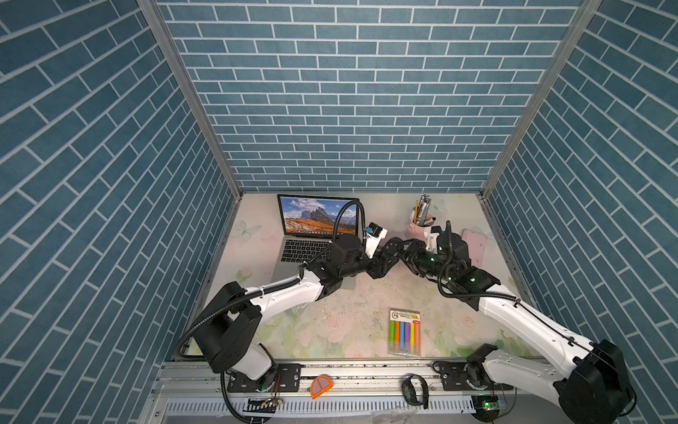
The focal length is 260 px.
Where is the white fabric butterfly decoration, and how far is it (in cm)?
(241, 225), 111.6 cm
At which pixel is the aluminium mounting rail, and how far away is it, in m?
(368, 387), 0.745 m
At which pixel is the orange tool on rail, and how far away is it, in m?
(322, 384), 0.713 m
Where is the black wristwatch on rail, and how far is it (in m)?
(407, 387), 0.704 m
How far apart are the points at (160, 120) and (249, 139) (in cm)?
31.4
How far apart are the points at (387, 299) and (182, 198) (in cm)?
77.6
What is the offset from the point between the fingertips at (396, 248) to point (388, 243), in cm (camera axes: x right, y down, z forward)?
-2.2, -1.4, 0.3
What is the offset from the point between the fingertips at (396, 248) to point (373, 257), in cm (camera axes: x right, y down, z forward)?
-7.8, 1.6, -8.1
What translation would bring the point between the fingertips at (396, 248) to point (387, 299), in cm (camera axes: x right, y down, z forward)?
-1.2, 19.3, 11.4
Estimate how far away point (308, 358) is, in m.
0.795
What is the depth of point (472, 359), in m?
0.694
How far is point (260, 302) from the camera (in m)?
0.470
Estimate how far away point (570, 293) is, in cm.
79.5
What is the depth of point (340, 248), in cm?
61.8
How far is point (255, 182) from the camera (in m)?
1.230
